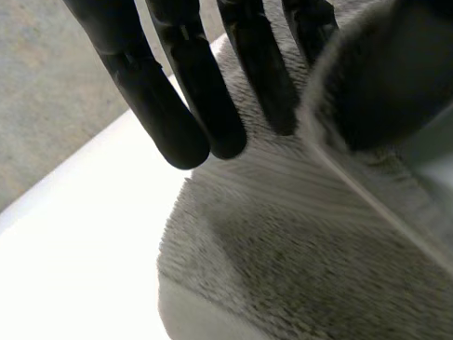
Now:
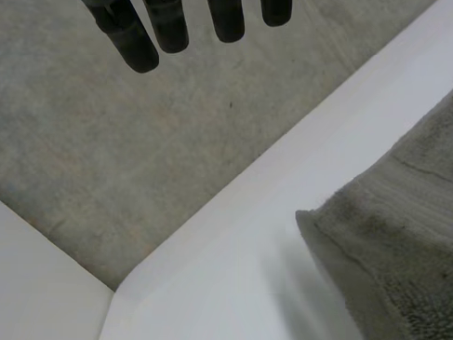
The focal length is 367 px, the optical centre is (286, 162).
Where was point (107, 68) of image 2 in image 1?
out of view
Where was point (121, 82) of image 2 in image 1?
out of view
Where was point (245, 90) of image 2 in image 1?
out of view
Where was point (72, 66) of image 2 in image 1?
out of view
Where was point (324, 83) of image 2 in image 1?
out of view
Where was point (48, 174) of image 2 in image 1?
out of view
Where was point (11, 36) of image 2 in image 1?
out of view
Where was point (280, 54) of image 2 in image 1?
out of view
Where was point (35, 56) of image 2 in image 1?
out of view
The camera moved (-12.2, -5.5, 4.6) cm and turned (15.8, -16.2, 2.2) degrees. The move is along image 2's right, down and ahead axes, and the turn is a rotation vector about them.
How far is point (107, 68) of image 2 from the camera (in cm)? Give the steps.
Same point in image 1: out of view, so can't triangulate
Depth by eye ≈ 56.5 cm
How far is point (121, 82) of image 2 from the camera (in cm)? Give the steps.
Same point in image 1: out of view, so can't triangulate
Depth by eye ≈ 56.9 cm
